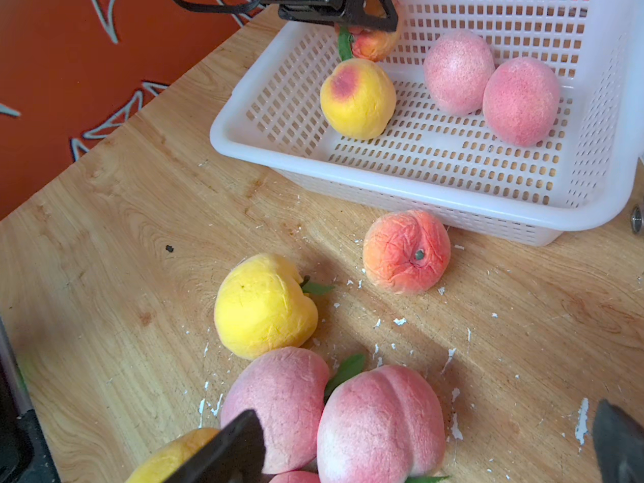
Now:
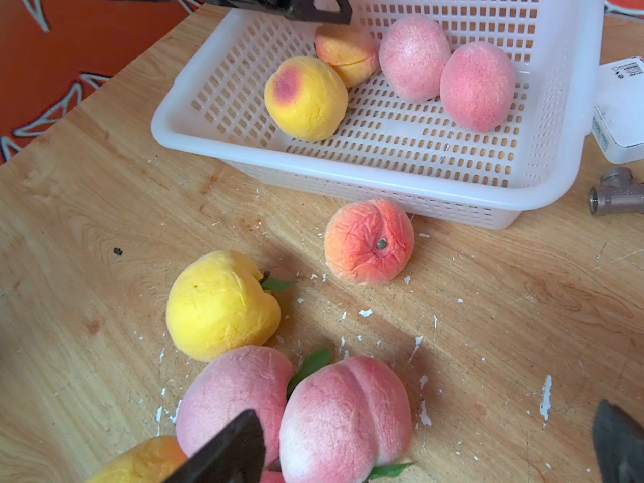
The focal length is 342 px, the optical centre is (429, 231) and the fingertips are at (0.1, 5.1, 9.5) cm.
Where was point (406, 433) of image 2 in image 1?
[439, 446]
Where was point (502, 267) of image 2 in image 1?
[538, 283]
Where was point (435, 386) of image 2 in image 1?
[467, 399]
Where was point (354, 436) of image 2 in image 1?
[390, 445]
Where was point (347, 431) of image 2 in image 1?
[384, 439]
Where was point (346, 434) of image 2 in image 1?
[382, 442]
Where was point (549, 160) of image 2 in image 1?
[596, 180]
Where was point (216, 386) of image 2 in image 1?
[259, 384]
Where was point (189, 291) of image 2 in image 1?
[236, 291]
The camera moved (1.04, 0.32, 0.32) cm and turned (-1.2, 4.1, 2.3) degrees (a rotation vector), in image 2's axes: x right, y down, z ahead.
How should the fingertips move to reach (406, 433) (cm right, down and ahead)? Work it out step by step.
In image 1: (439, 446)
Lens distortion: small
Corrected for the turn = (439, 446) rotated by (1.2, -4.1, -2.3) degrees = (423, 436)
Disparity in x = 423 - 406 = 17 px
Pixels from centre = 423 - 429 = -6 px
Depth = (focal length * move right - pixels from centre * move ahead) / disparity = (342 * 1.04 - (-6) * 0.32) / 17 = (355.68 - (-1.92)) / 17 = 357.6 / 17 = 21.0 cm
Right of the camera: about -1.5 cm
Down from the camera: about 11.6 cm
From the fingertips = (right, down, depth) - fingertips = (-1.5, 11.6, 21.0) - (0.1, 5.1, 9.5) = (-1.6, 6.5, 11.5) cm
If I closed now, would that point be between the fingertips? no
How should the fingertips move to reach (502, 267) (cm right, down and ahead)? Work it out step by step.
In image 1: (538, 283)
Lens distortion: small
Corrected for the turn = (538, 283) rotated by (1.2, -4.1, -2.3) degrees = (513, 271)
Disparity in x = 513 - 502 = 11 px
Pixels from centre = 513 - 429 = 84 px
Depth = (focal length * move right - pixels from centre * move ahead) / disparity = (342 * 1.04 - 84 * 0.32) / 11 = (355.68 - 26.88) / 11 = 328.8 / 11 = 29.9 cm
Right of the camera: about 6.3 cm
Down from the camera: about 2.9 cm
From the fingertips = (right, down, depth) - fingertips = (6.3, 2.9, 29.9) - (0.1, 5.1, 9.5) = (6.2, -2.2, 20.4) cm
If I closed now, would that point be between the fingertips? no
